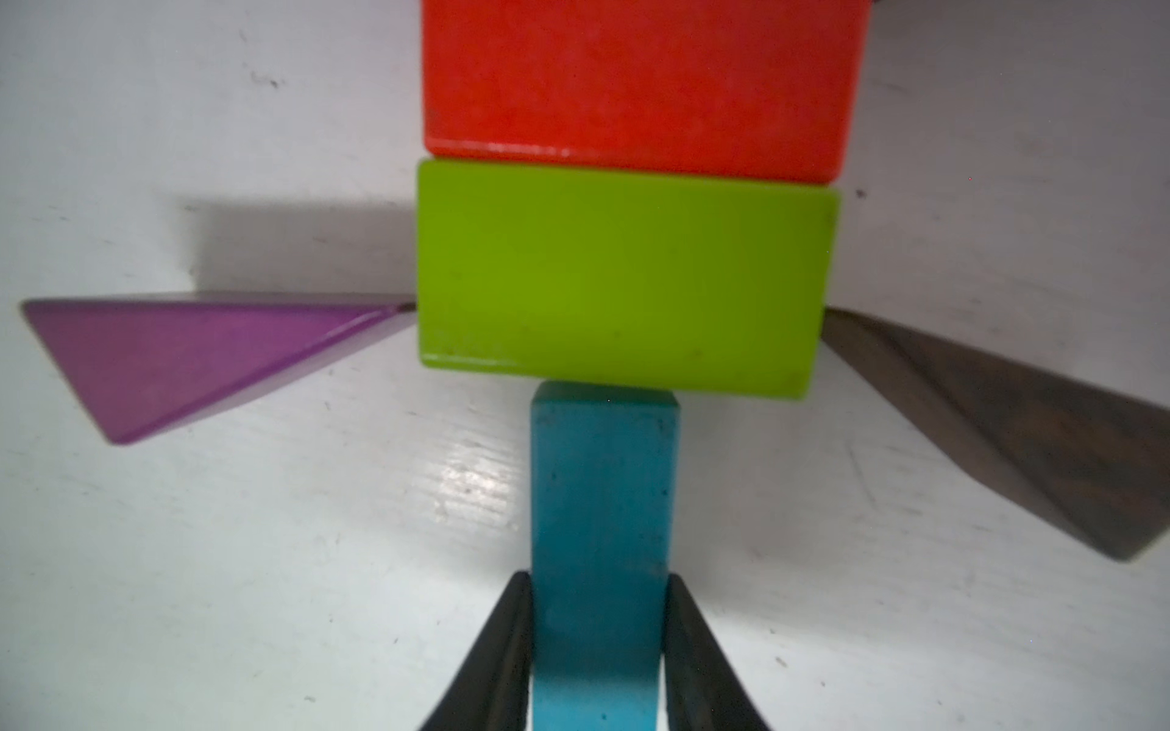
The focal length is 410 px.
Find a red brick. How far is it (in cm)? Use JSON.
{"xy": [640, 81], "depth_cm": 5.6}
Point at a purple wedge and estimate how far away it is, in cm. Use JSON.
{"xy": [177, 361], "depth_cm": 7.2}
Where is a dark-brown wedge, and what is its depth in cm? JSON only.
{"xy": [1012, 429], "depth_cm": 6.3}
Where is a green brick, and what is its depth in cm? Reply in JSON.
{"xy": [623, 278], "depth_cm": 6.1}
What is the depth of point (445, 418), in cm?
9.7
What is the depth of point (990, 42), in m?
0.08
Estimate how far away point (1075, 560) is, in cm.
9.6
